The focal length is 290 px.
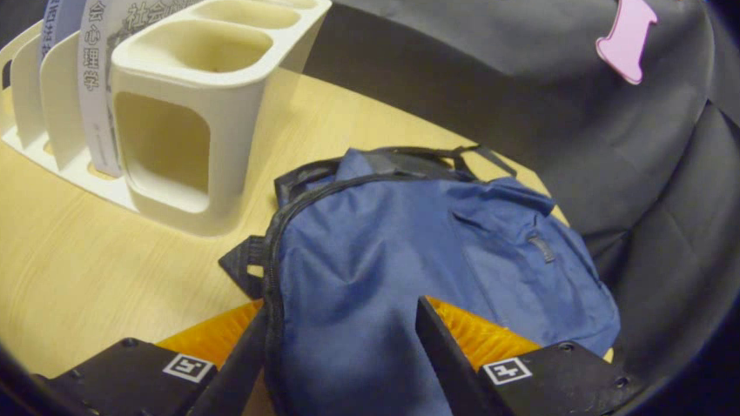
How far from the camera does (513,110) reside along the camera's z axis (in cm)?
55.5

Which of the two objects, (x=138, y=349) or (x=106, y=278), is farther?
(x=106, y=278)

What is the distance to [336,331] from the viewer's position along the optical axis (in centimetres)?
15.6

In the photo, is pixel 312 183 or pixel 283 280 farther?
pixel 312 183

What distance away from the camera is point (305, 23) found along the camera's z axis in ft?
0.581

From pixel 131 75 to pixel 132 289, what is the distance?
0.172 meters

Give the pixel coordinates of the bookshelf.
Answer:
[202,124]

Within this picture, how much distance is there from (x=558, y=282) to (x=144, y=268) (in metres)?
0.400

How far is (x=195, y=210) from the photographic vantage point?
0.184 meters

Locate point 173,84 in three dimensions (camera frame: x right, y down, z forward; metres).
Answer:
(-0.084, -0.061, 0.093)

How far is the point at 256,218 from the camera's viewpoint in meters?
0.248

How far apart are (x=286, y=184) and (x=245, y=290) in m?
0.112

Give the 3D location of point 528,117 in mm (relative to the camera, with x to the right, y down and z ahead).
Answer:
(371, -233, 560)

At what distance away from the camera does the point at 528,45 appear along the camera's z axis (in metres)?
0.432

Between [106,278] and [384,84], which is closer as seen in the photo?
[106,278]

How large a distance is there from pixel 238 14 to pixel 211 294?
29.3cm

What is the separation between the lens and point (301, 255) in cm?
18.6

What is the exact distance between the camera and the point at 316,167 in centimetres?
26.9
